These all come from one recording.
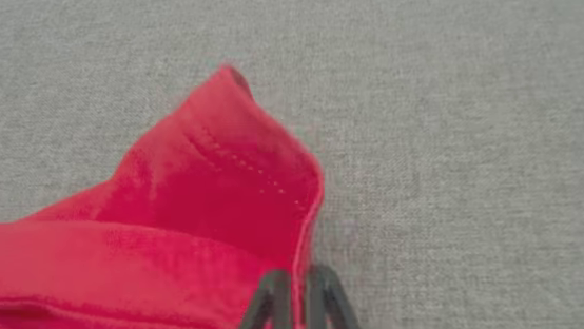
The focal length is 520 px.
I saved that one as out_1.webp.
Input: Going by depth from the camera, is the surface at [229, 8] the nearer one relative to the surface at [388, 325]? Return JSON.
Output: {"answer": false}
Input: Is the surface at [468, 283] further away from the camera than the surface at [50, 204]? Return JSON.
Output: {"answer": false}
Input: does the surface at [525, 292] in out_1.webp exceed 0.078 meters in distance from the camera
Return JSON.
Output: {"answer": true}
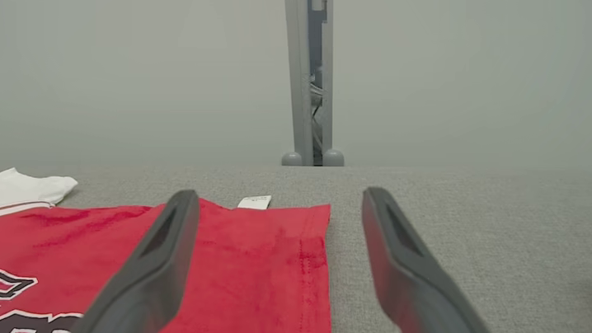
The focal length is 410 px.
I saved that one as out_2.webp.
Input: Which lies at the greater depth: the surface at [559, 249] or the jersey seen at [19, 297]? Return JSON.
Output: {"answer": "surface at [559, 249]"}
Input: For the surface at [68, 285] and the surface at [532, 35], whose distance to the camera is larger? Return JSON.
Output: {"answer": "surface at [532, 35]"}
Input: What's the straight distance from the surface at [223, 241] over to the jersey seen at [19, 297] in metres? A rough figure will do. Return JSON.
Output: {"answer_m": 0.15}
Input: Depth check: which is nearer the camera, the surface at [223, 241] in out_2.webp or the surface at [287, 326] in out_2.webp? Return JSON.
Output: {"answer": "surface at [287, 326] in out_2.webp"}
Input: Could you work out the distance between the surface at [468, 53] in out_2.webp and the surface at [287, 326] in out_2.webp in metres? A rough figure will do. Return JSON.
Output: {"answer_m": 0.58}
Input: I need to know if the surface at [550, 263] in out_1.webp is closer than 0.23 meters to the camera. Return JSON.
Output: {"answer": true}
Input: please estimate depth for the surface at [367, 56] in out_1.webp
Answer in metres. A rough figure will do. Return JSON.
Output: {"answer_m": 0.18}
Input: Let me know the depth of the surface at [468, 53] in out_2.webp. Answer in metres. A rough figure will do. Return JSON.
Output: {"answer_m": 0.66}
